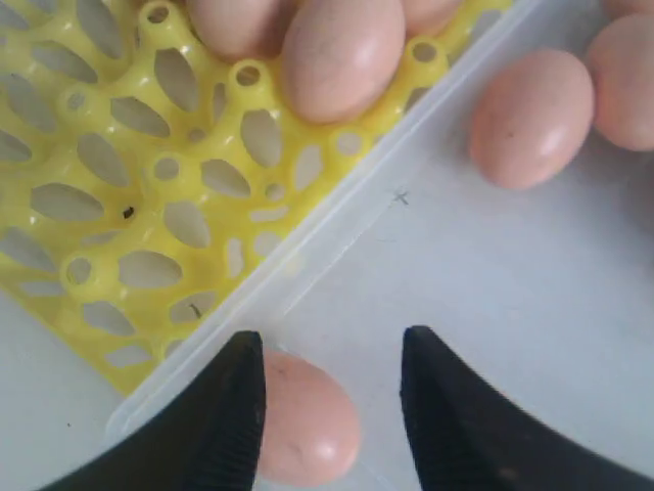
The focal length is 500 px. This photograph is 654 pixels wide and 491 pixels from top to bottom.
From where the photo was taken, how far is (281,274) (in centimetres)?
22.7

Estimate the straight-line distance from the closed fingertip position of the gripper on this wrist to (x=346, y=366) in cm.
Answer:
10.1

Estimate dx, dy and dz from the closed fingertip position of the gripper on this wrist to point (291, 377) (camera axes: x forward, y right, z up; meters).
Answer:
(0.066, -0.014, -0.023)

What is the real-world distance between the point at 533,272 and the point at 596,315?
30mm

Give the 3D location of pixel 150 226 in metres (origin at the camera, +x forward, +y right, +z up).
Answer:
(0.207, -0.071, -0.001)

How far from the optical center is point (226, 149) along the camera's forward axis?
206 mm

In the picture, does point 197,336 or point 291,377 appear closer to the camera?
point 291,377

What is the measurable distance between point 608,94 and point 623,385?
0.117 meters

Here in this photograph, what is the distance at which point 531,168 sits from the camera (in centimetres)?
19.3

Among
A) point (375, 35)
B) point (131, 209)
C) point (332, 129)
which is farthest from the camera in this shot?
point (131, 209)

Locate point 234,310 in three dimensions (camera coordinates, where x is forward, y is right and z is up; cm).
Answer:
(22.0, -4.0, -3.7)

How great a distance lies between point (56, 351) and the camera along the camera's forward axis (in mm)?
228

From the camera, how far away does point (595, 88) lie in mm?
202

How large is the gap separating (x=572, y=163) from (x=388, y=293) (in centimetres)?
10.1

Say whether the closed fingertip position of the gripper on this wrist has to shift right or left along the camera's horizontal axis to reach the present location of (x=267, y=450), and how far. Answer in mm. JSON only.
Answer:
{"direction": "left", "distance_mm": 22}

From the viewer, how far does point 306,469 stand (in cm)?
17.5

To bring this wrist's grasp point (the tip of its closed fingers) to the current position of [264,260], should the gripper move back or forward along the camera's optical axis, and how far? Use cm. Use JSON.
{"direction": "forward", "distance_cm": 8.9}

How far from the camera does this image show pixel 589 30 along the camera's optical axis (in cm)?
24.2

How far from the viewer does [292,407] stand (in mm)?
181

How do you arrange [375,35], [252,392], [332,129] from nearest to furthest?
[252,392]
[375,35]
[332,129]

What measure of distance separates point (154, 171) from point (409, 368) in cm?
13.6

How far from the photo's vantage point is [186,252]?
0.215m

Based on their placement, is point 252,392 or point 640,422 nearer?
point 252,392

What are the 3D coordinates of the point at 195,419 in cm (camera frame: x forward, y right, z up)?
(8.0, -2.0, -3.1)

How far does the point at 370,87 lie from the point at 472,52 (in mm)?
84

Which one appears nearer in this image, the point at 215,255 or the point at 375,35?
the point at 375,35
